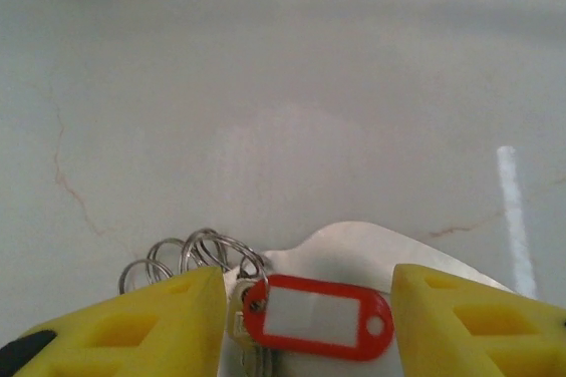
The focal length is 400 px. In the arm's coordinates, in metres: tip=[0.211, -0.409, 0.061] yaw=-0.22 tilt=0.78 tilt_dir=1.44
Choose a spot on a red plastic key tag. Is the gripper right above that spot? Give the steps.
Red plastic key tag: at (310, 316)
Going straight down, the gripper lands at: (317, 281)
Gap right in the image ≈ -0.003 m
Gap up in the image ≈ -0.012 m
Image right, in the arm's axes = (cos(yaw), sin(yaw)) = (cos(-0.22), sin(-0.22)) = (0.976, -0.218)
Image up, in the arm's axes = (-sin(yaw), cos(yaw)) = (0.218, 0.976)
Move = gap right · image right + gap up · image up = -0.003 · (0.976, -0.218) + (-0.012) · (0.218, 0.976) = (-0.006, -0.011) m
Target = tip + move = (0.211, -0.409) + (-0.006, -0.011) = (0.205, -0.420) m
Distance to move = √((-0.006)² + (-0.011)²) = 0.013 m
Lined up (within 0.02 m)? 0.013 < 0.02, so yes
